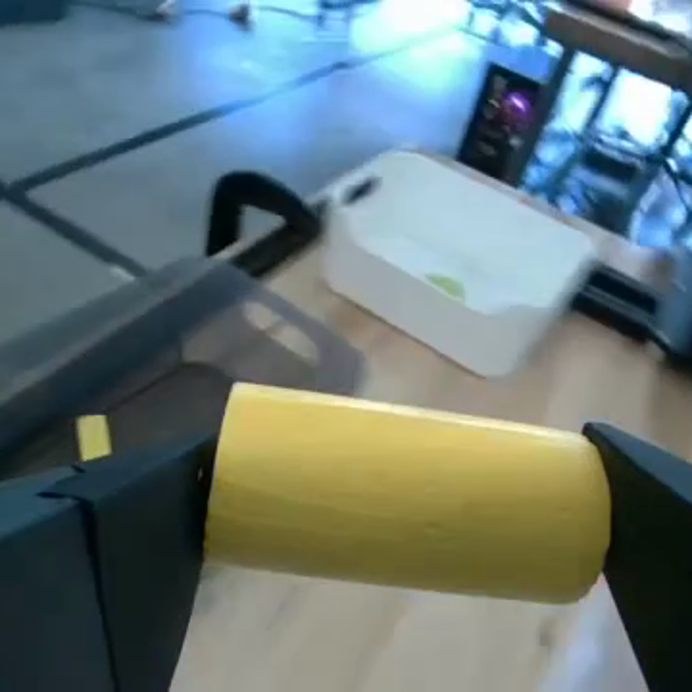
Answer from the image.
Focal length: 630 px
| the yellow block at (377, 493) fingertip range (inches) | 0.7 |
